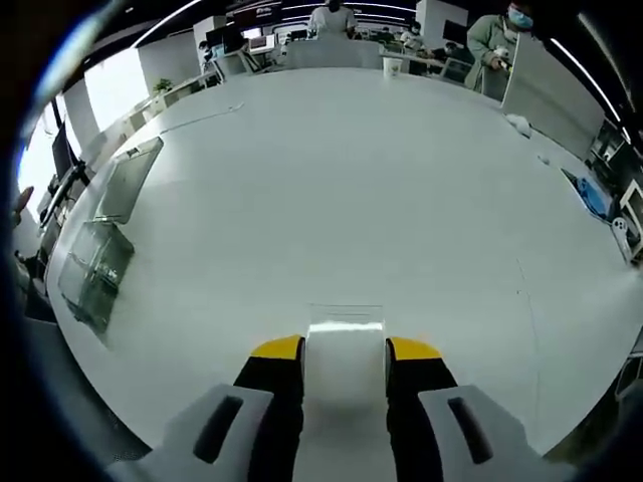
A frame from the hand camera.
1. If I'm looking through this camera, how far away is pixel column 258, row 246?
0.161 meters
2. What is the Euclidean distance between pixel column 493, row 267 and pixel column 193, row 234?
0.276 meters
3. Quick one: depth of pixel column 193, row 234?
0.170 meters
